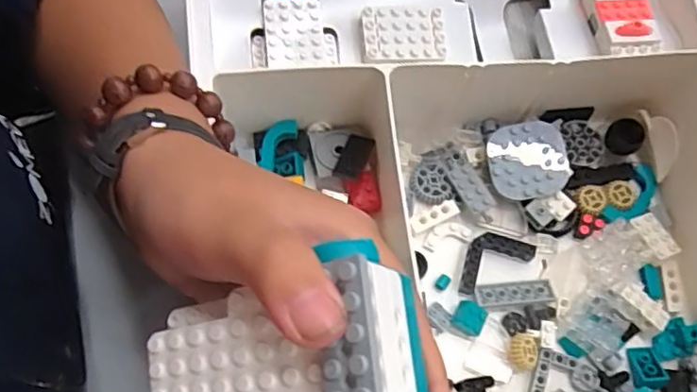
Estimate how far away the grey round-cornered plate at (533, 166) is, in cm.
37.3
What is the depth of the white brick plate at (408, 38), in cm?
33.3
